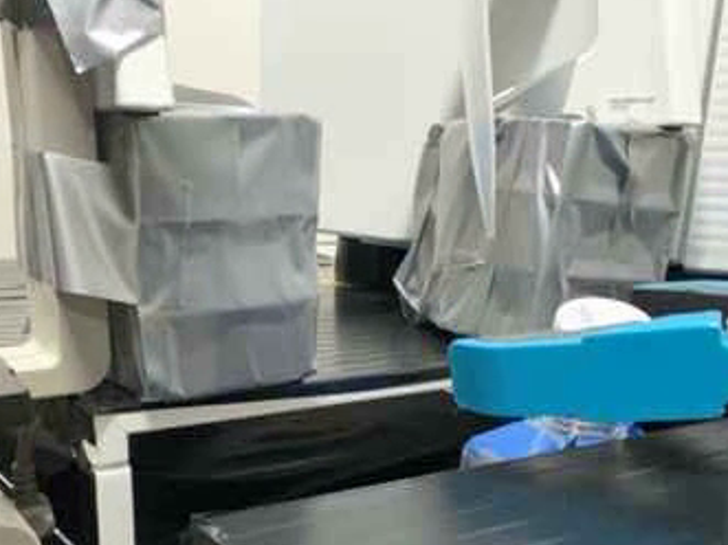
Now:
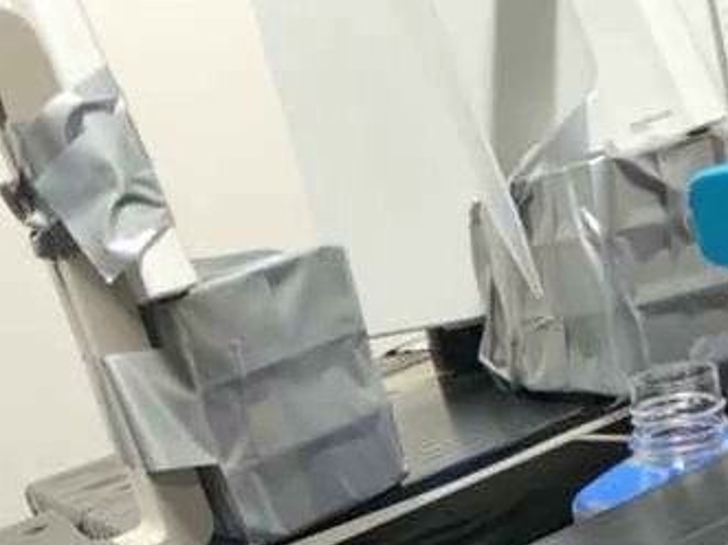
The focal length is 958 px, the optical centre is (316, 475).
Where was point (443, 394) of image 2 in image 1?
[336, 304]
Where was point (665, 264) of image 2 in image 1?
[602, 246]
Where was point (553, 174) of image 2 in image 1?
[529, 122]
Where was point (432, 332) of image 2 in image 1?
[343, 241]
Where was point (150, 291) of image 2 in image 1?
[119, 98]
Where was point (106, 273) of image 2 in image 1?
[78, 62]
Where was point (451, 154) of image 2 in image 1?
[425, 67]
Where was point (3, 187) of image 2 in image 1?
out of view
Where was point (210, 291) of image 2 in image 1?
[182, 120]
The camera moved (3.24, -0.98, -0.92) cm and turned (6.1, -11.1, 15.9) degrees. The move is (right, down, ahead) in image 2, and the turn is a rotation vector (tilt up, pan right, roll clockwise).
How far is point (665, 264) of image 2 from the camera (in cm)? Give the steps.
In image 1: (602, 246)
Lens distortion: small
Without the rotation = (602, 246) rotated by (-6.1, 11.1, -15.9) degrees = (741, 239)
Shift in x = 741 − 665 = 76 px
Pixels from centre = 741 − 316 = 425 px
Depth = (focal length × move right − pixels from centre × move ahead) / shift = (958 × 3.24 − 425 × (-0.92)) / 76 = (3103.92 − (-391)) / 76 = 3494.92 / 76 = 46.0 cm
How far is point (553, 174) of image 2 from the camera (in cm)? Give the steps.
In image 1: (529, 122)
Lens distortion: small
Without the rotation = (529, 122) rotated by (-6.1, 11.1, -15.9) degrees = (625, 147)
Shift in x = 625 − 553 = 72 px
Pixels from centre = 625 − 316 = 309 px
Depth = (focal length × move right − pixels from centre × move ahead) / shift = (958 × 3.24 − 309 × (-0.92)) / 72 = (3103.92 − (-284.28)) / 72 = 3388.2 / 72 = 47.1 cm
